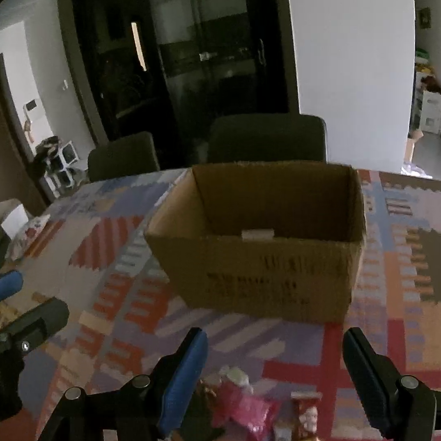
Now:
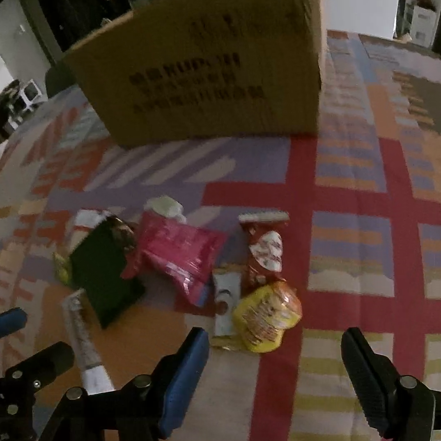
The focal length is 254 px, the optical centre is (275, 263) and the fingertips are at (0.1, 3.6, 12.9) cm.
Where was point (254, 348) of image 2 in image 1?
out of view
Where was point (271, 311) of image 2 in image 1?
out of view
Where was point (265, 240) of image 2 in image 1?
[307, 412]
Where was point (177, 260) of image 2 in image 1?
[250, 419]
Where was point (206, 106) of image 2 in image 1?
[265, 303]
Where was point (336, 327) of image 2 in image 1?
out of view
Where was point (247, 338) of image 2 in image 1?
out of view
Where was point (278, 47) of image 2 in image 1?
[324, 283]
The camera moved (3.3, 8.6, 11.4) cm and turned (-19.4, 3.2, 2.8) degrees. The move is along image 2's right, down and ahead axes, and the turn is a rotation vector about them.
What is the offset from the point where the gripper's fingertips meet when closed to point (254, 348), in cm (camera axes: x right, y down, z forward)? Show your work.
Match in image 1: out of view, so can't triangulate
Depth ≈ 14.7 cm
Right of the camera ≈ -1.3 cm
Down from the camera ≈ 5.2 cm
From the fingertips = (right, down, depth) − fingertips = (-1.3, 5.2, 14.7) − (0.1, 3.6, 12.9) = (-1.4, 1.6, 1.8) cm
Between the fingers? no
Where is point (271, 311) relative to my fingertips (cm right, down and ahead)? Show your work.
Match in image 1: out of view, so can't triangulate
Depth ≈ 14.7 cm
Right of the camera = (x − centre x) × depth / focal length = (271 − 275) × 14.7 / 254 = -0.2 cm
Down from the camera = (y − centre y) × depth / focal length = (311 − 263) × 14.7 / 254 = 2.8 cm
From the fingertips = (right, down, depth) − fingertips = (-0.2, 2.8, 14.7) − (0.1, 3.6, 12.9) = (-0.3, -0.8, 1.8) cm
Between the fingers? no
